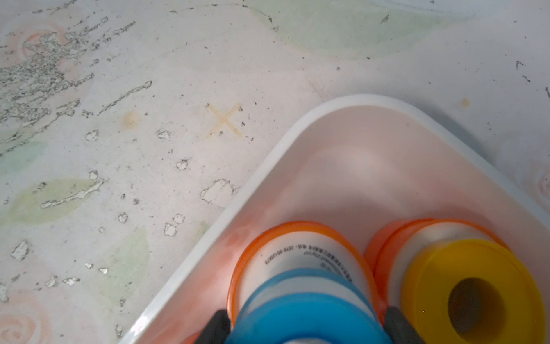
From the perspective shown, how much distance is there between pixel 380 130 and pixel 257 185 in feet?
0.251

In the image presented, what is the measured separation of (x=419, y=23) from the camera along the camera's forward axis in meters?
0.206

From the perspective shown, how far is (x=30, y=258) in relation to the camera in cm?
19.4

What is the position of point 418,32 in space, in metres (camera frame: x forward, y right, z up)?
(0.205, 0.114, 0.103)

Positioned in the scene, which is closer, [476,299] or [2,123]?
[476,299]

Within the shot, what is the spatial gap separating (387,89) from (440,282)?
132 millimetres

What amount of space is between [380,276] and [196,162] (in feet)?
0.446

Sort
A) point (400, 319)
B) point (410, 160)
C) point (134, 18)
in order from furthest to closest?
point (134, 18) > point (410, 160) > point (400, 319)

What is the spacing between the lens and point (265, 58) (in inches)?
8.16

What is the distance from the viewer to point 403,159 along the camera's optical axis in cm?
15.9

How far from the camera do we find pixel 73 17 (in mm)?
217

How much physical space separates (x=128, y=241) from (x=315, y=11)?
0.673 ft

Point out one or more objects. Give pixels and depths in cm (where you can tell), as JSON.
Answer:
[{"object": "storage box", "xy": [328, 115], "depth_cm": 13.1}, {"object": "orange roll", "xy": [303, 251], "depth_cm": 13.4}, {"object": "table", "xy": [157, 98], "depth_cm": 20.6}, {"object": "blue sealing tape roll", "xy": [310, 326], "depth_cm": 7.8}, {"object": "yellow-faced roll", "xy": [473, 315]}]

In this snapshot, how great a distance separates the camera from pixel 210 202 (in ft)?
0.638

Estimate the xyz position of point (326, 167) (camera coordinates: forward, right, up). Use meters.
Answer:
(0.193, 0.037, 0.003)

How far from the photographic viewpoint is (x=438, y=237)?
0.134 meters

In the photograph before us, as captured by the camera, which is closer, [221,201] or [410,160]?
[410,160]

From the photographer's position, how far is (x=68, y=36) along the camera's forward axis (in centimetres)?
21.5
